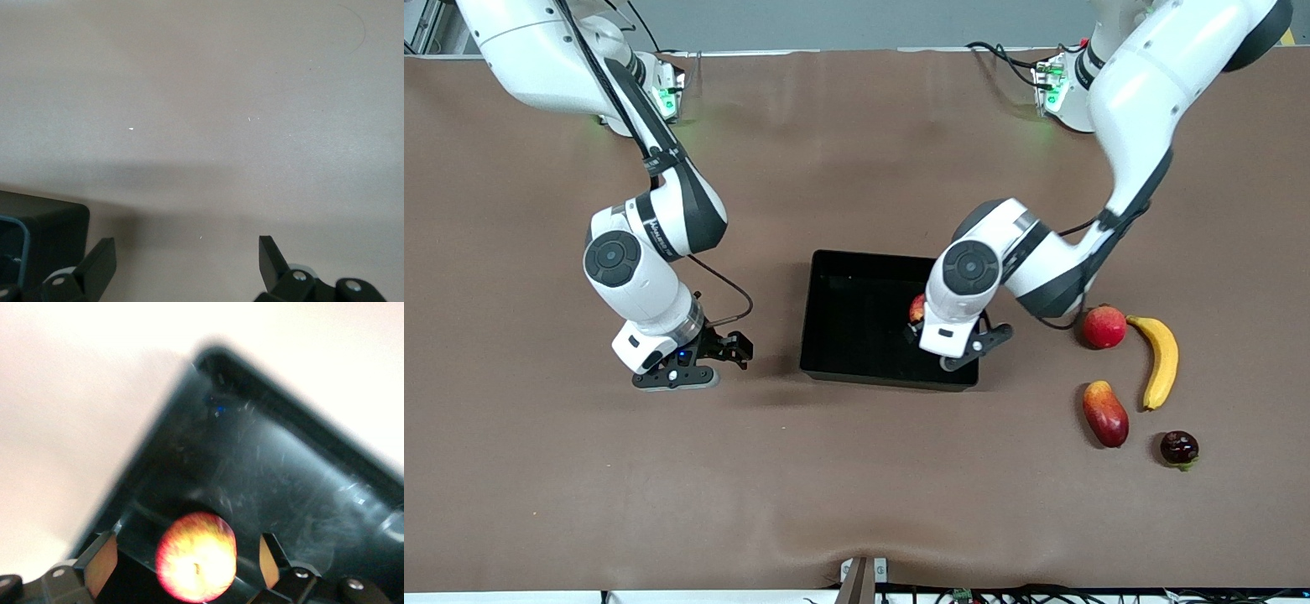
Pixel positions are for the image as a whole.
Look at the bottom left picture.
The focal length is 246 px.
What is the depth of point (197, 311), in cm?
21.3
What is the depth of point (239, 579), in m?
0.268
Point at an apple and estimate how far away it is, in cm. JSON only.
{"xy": [197, 557], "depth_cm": 18.9}
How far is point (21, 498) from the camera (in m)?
0.273
